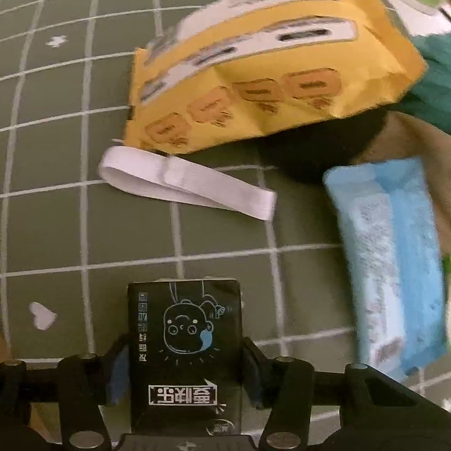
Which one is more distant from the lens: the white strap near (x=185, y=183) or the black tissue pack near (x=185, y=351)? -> white strap
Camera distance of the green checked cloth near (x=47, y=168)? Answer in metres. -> 0.165
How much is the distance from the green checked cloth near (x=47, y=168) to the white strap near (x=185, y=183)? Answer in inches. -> 3.0
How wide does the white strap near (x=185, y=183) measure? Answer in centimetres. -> 2.1
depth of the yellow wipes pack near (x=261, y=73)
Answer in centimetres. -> 10.4
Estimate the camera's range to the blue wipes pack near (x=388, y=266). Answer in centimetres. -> 14.3
